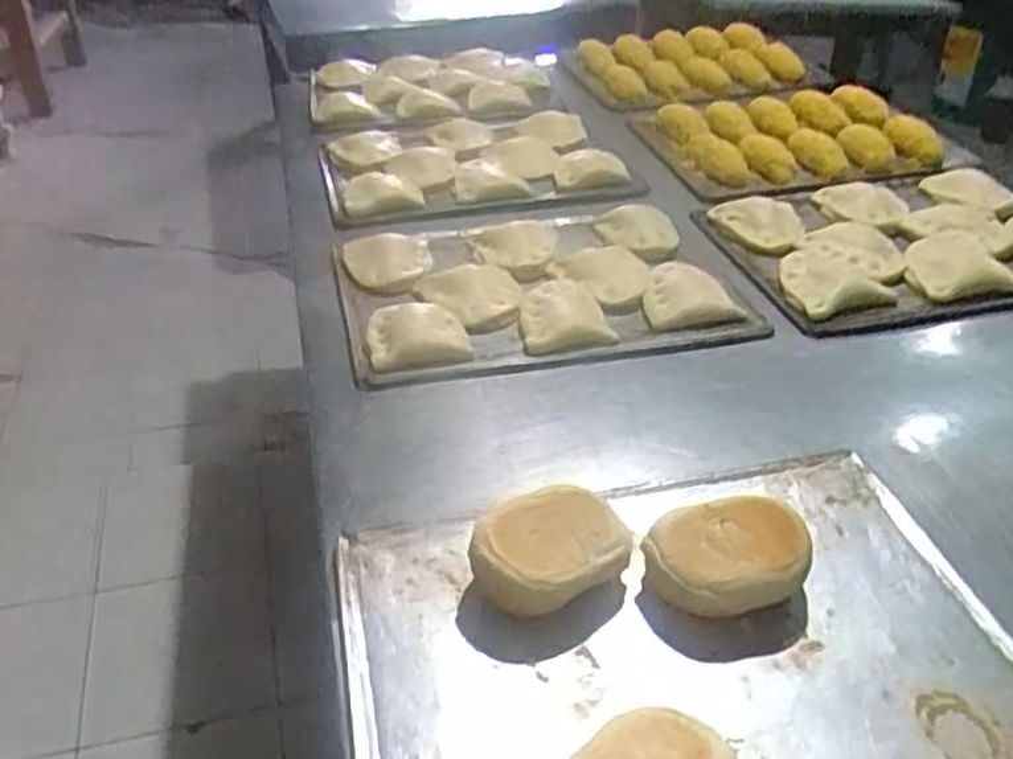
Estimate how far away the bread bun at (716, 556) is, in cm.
62.0
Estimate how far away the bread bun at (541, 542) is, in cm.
62.1
